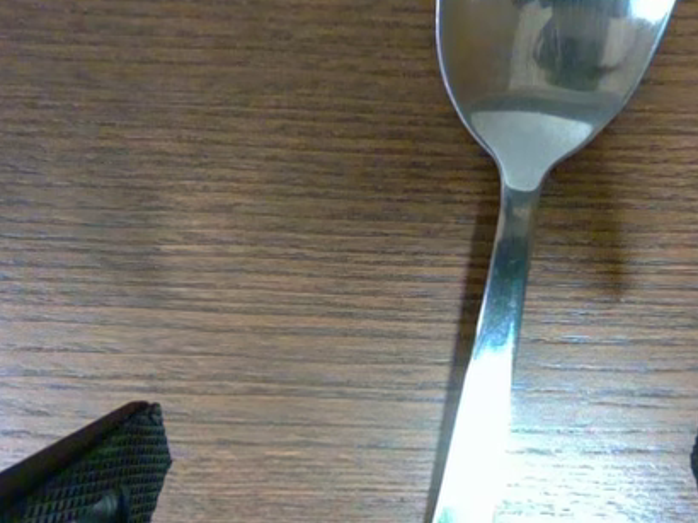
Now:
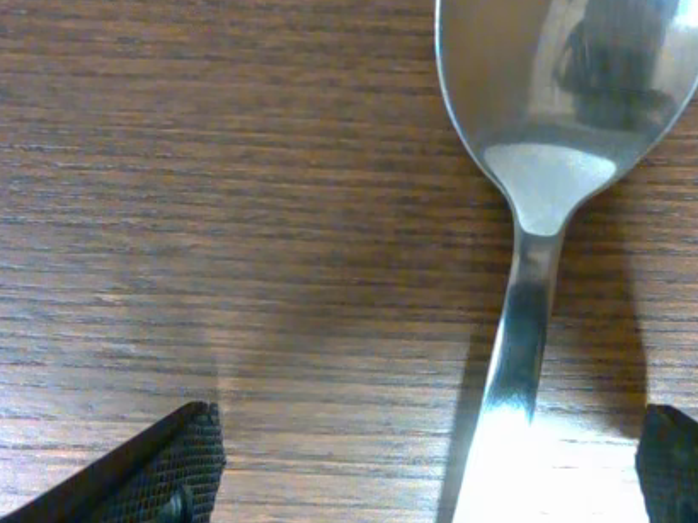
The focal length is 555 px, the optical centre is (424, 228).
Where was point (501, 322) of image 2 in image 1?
[490, 266]
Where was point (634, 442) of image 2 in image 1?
[604, 368]
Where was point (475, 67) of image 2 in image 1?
[468, 52]
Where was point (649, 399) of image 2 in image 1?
[617, 332]
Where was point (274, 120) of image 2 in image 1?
[304, 98]
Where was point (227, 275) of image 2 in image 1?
[264, 228]
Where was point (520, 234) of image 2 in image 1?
[505, 190]
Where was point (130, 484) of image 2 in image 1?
on the gripper
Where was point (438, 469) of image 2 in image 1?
[440, 393]
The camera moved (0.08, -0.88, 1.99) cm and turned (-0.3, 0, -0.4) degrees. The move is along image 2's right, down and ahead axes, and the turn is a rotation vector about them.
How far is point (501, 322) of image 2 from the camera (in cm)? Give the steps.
Same point in image 1: (490, 266)
Lens distortion: small
Corrected for the turn = (490, 266) rotated by (0.3, 0, 0.4) degrees = (490, 264)
Shift in y = 264 - 322 = -58 px
Pixels from centre = 264 - 228 = 36 px
Depth = (focal length * move down - pixels from centre * move ahead) / shift = (555 * (-0.88) - 36 * 1.99) / (-58) = (-488.4 - 71.64) / (-58) = -560.04 / (-58) = 9.7 cm
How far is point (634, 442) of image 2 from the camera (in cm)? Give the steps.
Same point in image 1: (604, 368)
Lens distortion: small
Corrected for the turn = (604, 368) rotated by (0.3, 0, 0.4) degrees = (603, 366)
Shift in y = 366 - 442 = -76 px
Pixels from centre = 366 - 228 = 138 px
Depth = (focal length * move down - pixels from centre * move ahead) / shift = (555 * (-0.88) - 138 * 1.99) / (-76) = (-488.4 - 274.62) / (-76) = -763.02 / (-76) = 10.0 cm
